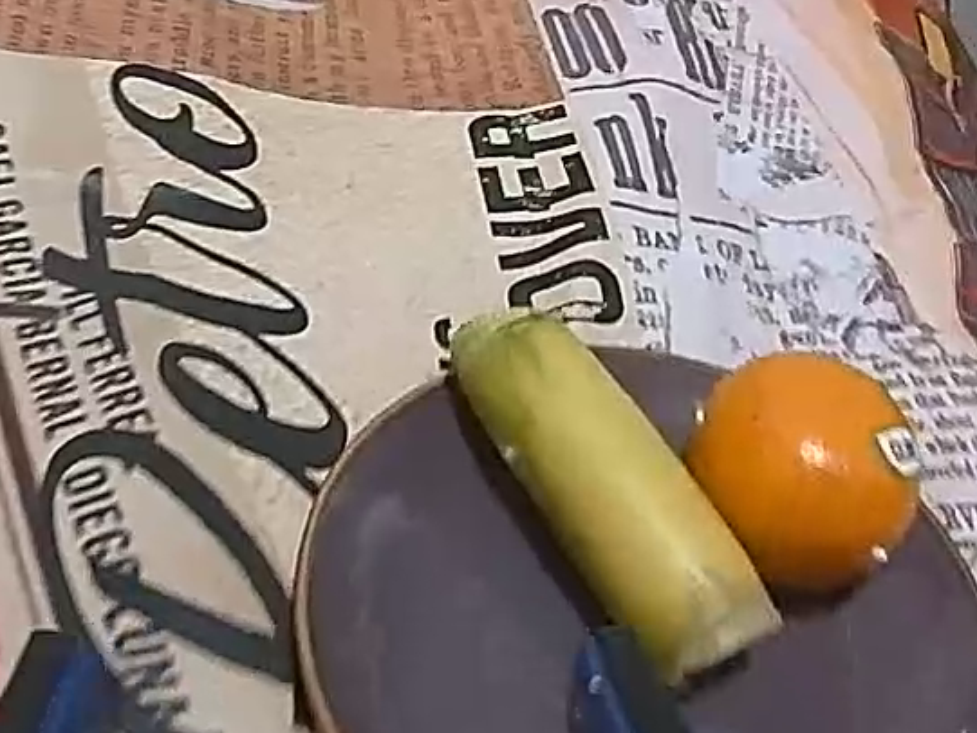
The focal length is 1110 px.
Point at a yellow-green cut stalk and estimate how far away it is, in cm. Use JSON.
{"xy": [623, 508], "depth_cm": 26.9}
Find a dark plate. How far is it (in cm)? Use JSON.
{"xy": [443, 614], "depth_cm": 27.1}
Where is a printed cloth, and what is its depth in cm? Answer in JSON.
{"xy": [71, 167], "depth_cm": 38.6}
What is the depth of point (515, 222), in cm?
40.3
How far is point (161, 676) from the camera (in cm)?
25.4
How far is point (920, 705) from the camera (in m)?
0.26
